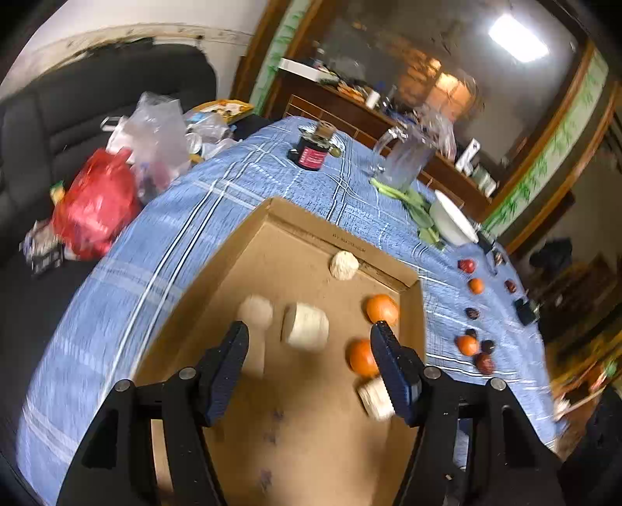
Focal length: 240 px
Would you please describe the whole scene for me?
A table covered with a blue checked cloth holds an open cardboard box with orange fruits and pale, chunky pieces inside, and a jar, a glass pitcher, a white bowl and more small fruits around it. Black gripper fingers reach in from the bottom of the picture. Behind the table are a black sofa with plastic bags on it and a wooden sideboard with a large mirror.
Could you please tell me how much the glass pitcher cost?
I'm sorry, but the photo doesn't show what the pitcher cost.
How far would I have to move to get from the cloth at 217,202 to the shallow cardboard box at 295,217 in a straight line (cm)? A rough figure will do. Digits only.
9
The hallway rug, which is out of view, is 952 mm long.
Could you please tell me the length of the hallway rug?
It is 952 mm long.
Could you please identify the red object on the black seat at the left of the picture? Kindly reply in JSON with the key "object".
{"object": "red plastic bag"}
